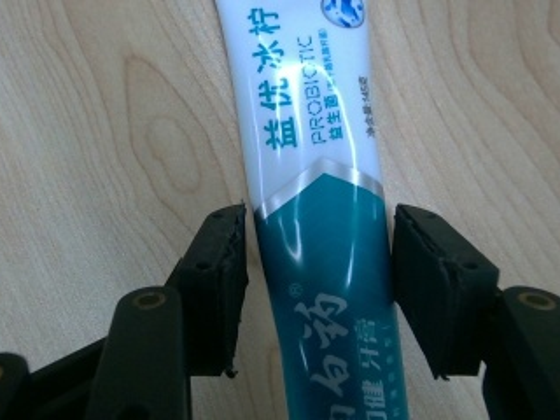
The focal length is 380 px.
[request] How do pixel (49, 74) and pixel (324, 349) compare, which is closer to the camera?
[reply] pixel (324, 349)
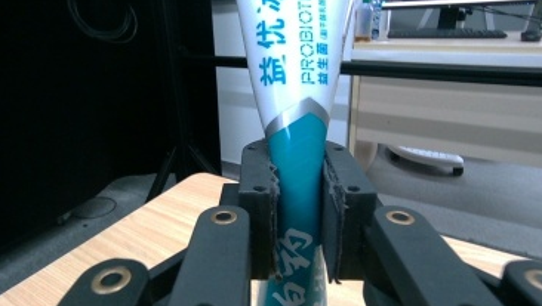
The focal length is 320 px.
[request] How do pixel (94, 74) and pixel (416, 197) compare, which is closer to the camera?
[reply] pixel (94, 74)
